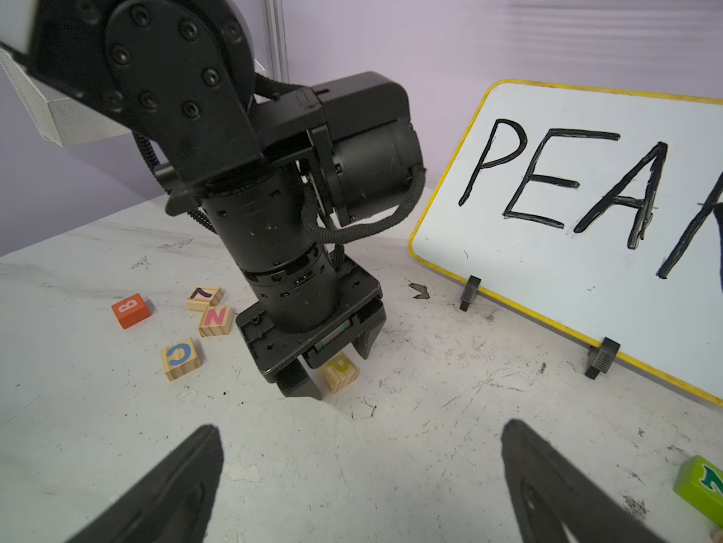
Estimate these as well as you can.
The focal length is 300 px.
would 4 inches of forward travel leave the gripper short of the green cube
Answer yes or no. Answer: No.
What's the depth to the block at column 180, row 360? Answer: About 12 inches.
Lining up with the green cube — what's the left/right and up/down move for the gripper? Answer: Right: 10 inches, down: 6 inches.
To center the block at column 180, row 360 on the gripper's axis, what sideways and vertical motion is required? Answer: Left: 7 inches, down: 5 inches.
